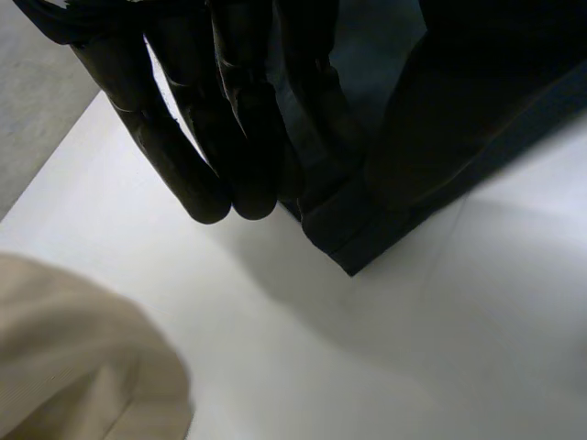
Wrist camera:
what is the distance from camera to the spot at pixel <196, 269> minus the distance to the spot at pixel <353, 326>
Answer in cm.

6.2 centimetres

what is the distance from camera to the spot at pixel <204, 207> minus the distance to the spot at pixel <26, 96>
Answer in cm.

-34.4 centimetres

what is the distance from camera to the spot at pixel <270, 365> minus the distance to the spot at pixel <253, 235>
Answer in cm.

-4.1 centimetres

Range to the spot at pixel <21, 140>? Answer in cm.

47.4 centimetres

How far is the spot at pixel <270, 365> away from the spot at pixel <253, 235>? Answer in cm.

6.6 centimetres

